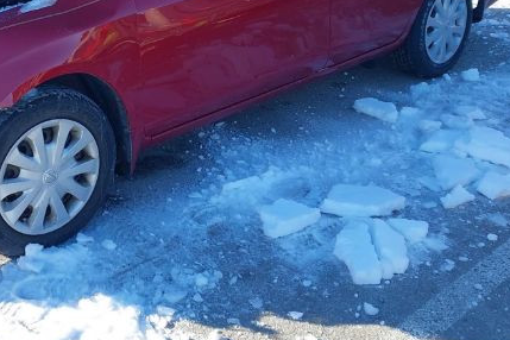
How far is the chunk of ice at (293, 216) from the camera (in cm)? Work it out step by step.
Edge pixels: (262, 228), (320, 211)
Real size ≈ 26.5 cm
Size in the image = √((320 - 262)² + (228 - 211)²) = 60 px
Focal length ≈ 810 px
Depth = focal length · real size / size in the image = 810 · 26.5 / 60 = 357.8 cm
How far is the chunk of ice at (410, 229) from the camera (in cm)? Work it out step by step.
Edge pixels: (388, 223), (429, 229)
Real size ≈ 17.7 cm
Size in the image = √((429 - 388)² + (229 - 223)²) = 41 px
Depth = focal length · real size / size in the image = 810 · 17.7 / 41 = 349.7 cm
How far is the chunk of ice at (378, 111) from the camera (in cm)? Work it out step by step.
Edge pixels: (353, 102), (398, 115)
Real size ≈ 26.8 cm
Size in the image = √((398 - 353)² + (115 - 102)²) = 47 px
Depth = focal length · real size / size in the image = 810 · 26.8 / 47 = 461.9 cm
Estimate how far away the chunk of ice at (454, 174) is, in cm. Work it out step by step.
Edge pixels: (433, 172), (481, 172)
Real size ≈ 22.9 cm
Size in the image = 481 - 433 = 48 px
Depth = focal length · real size / size in the image = 810 · 22.9 / 48 = 386.4 cm
